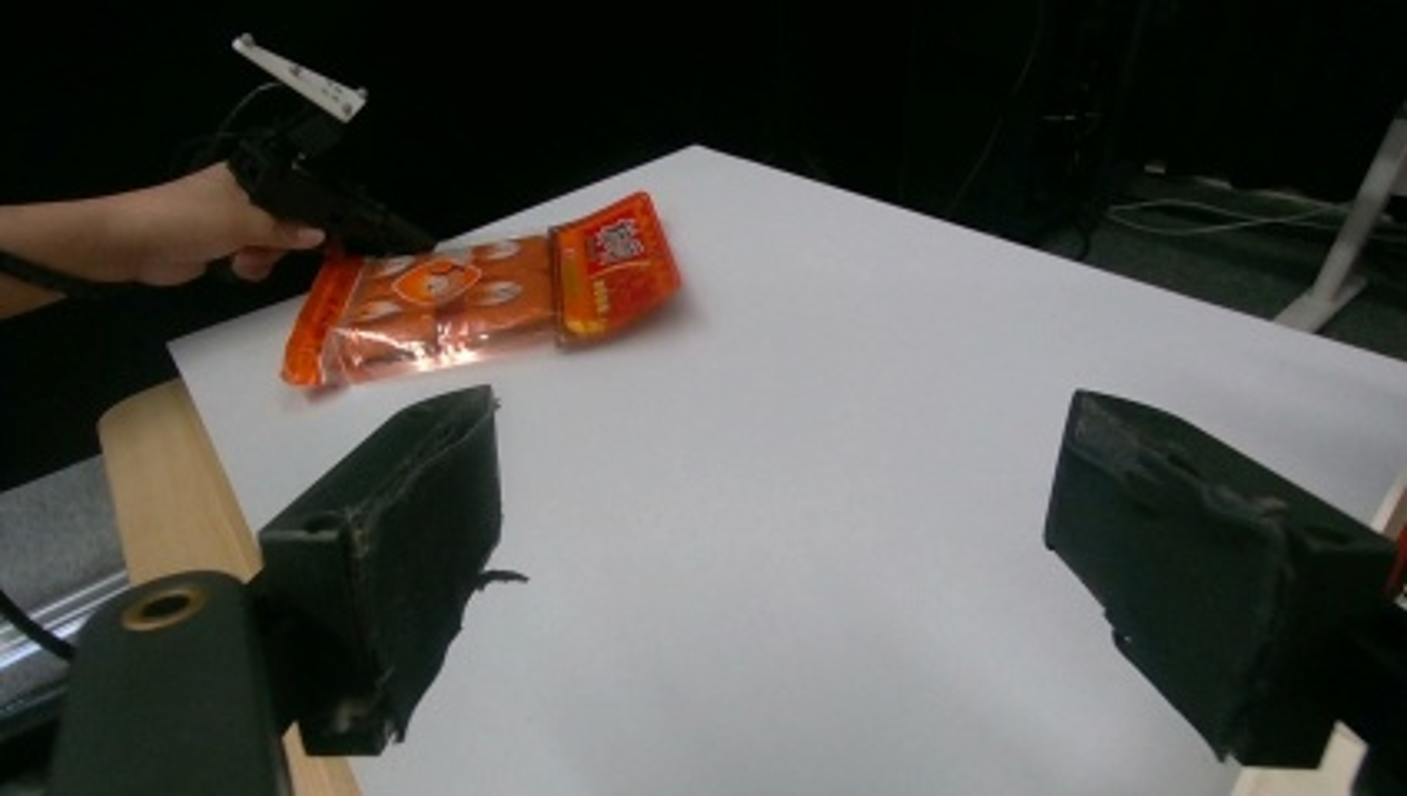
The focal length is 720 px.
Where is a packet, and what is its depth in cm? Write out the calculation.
Position in the image: (426, 310)
Edge pixels: (291, 332), (672, 256)
Apparent size = √((672 - 291)² + (332 - 256)²) = 389 px
Real size ≈ 25.9 cm
Depth = focal length · real size / apparent size = 720 · 25.9 / 389 = 47.9 cm
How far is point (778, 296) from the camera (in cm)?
49.0
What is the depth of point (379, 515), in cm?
6.7
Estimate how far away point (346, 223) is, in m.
0.509
